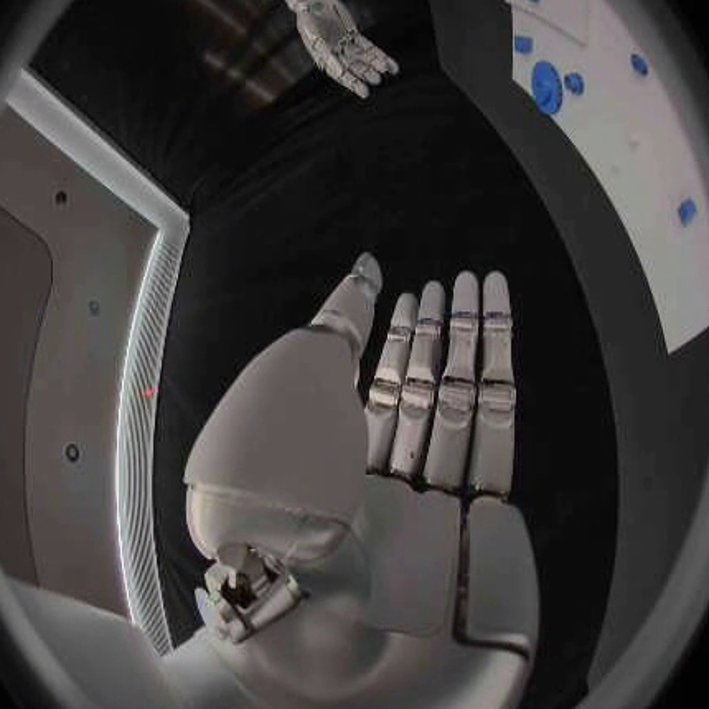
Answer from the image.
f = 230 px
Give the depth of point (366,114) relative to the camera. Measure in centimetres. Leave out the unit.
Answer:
77.8
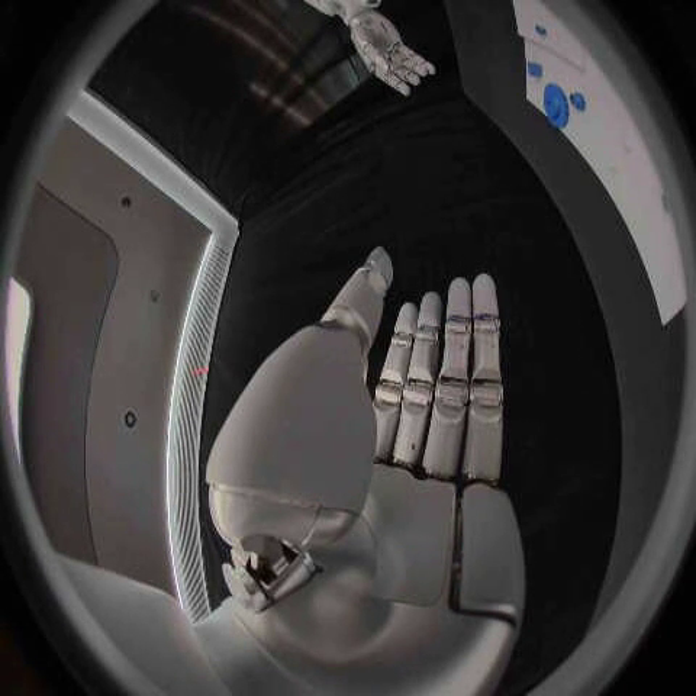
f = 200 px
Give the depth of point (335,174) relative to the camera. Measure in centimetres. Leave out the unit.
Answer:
88.1
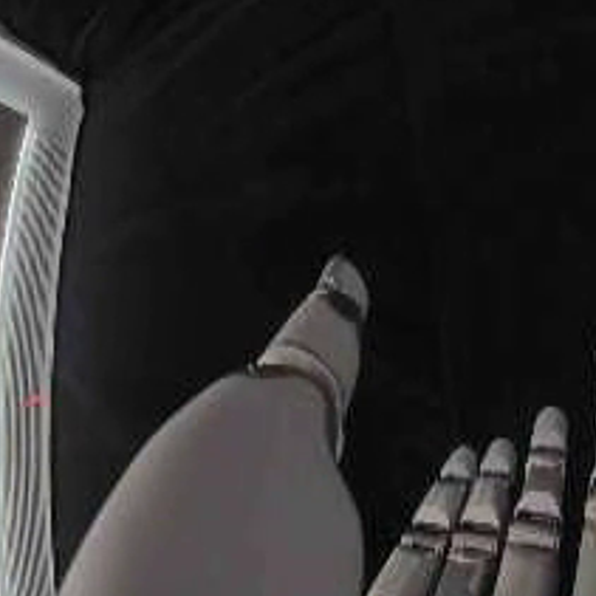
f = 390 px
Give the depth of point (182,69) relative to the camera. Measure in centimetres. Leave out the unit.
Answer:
99.9
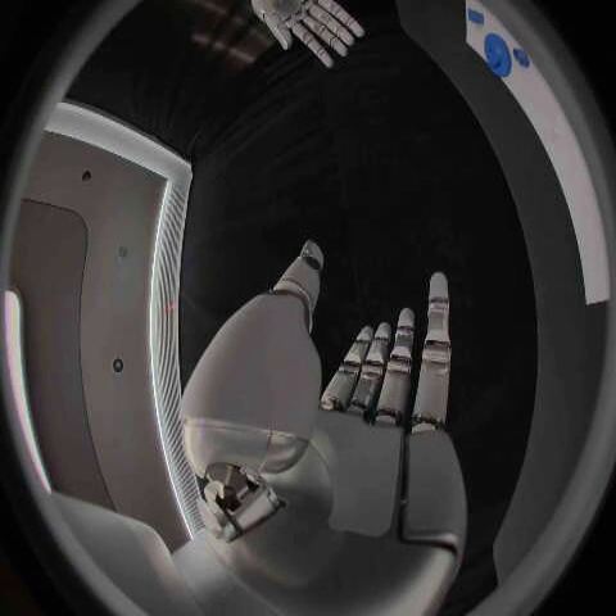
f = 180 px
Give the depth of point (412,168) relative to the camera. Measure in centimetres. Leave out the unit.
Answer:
43.9
